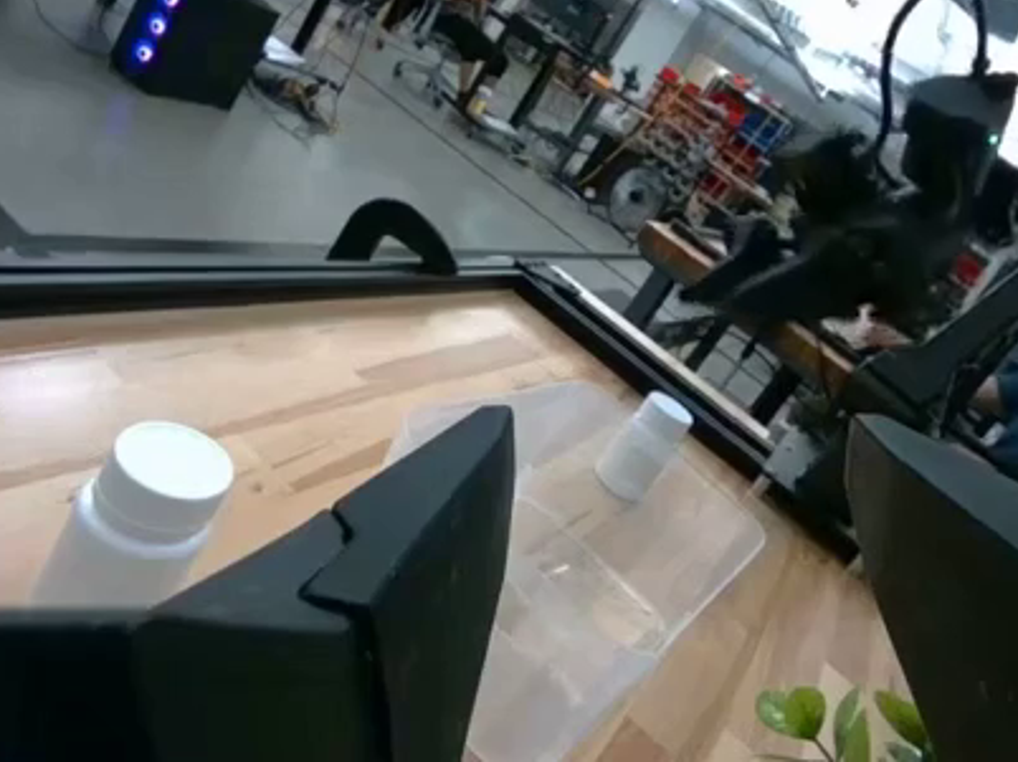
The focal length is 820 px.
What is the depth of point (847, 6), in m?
4.404
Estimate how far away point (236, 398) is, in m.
0.420
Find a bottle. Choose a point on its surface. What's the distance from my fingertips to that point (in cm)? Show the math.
Where the fingertips would meet: pixel (694, 457), depth ≈ 11.0 cm
Bottle: pixel (138, 530), depth ≈ 24.3 cm
Ahead = object depth − fingertip depth = 24.3 − 11.0 = 13.3 cm
Right of the fingertips ≈ -15.3 cm
Down from the fingertips ≈ 4.6 cm
Straight-line distance = √(ahead² + right² + down²) = √(13.3² + (-15.3)² + 4.6²) = 20.8 cm
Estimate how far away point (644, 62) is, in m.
4.662
